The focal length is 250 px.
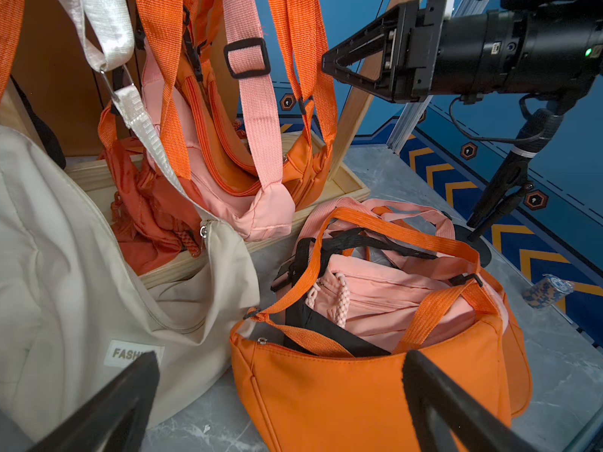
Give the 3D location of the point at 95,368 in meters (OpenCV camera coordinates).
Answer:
(-0.205, 0.133, 0.238)

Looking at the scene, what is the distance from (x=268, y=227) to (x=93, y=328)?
0.20 meters

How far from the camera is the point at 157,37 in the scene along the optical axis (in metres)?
0.20

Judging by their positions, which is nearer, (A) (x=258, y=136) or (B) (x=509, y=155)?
(A) (x=258, y=136)

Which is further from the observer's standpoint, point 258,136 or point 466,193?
point 466,193

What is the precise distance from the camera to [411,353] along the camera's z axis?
0.321 feet

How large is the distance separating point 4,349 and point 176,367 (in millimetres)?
150

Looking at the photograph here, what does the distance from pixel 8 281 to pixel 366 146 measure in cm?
86.6

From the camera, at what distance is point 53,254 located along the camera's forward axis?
8.16 inches

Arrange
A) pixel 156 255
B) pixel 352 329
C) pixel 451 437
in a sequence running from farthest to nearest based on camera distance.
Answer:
1. pixel 352 329
2. pixel 156 255
3. pixel 451 437

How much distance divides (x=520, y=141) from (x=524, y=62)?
1.120 feet

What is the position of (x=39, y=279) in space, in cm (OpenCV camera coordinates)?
(-24.4, 4.7, 21.7)

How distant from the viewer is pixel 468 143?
0.76 metres

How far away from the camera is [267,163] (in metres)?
0.28

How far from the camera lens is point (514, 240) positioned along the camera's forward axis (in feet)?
2.30

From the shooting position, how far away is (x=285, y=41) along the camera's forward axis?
0.799 feet

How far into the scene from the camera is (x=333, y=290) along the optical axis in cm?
37.5

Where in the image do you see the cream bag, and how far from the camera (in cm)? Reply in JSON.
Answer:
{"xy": [26, 274], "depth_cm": 22.7}
